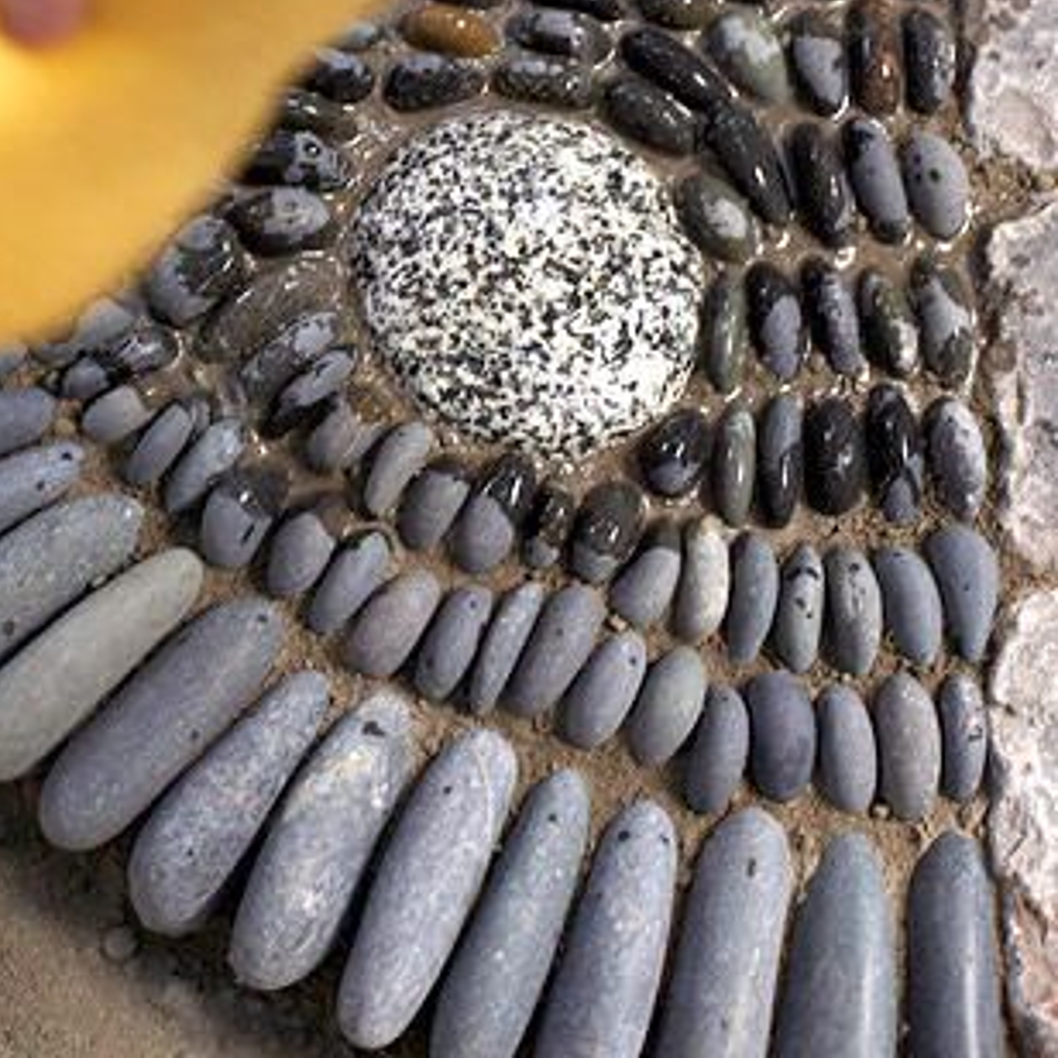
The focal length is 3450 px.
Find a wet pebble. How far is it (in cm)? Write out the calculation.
Pixel: (321, 846)
Opposite edges: (252, 987), (396, 699)
Size in pixels = sqrt((396 - 252)^2 + (987 - 699)^2) = 322 px
Real size ≈ 9.2 cm
Depth = focal length * real size / size in pixels = 3450 * 9.2 / 322 = 98.6 cm
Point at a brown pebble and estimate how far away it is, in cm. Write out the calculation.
Pixel: (451, 32)
Opposite edges: (403, 22), (499, 39)
Size in pixels = sqrt((499 - 403)^2 + (39 - 22)^2) = 97 px
Real size ≈ 3.1 cm
Depth = focal length * real size / size in pixels = 3450 * 3.1 / 97 = 110.3 cm
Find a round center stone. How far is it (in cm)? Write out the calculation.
Pixel: (527, 283)
Opposite edges: (393, 159), (664, 407)
Size in pixels = sqrt((664 - 393)^2 + (407 - 159)^2) = 367 px
Real size ≈ 11.1 cm
Depth = focal length * real size / size in pixels = 3450 * 11.1 / 367 = 104.3 cm
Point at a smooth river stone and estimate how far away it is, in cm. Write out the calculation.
Pixel: (424, 887)
Opposite edges: (355, 1045), (492, 733)
Size in pixels = sqrt((492 - 355)^2 + (1045 - 733)^2) = 341 px
Real size ≈ 9.7 cm
Depth = focal length * real size / size in pixels = 3450 * 9.7 / 341 = 98.1 cm
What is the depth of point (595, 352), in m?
1.041
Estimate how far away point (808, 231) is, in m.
1.092
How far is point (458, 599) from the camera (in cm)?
101.6
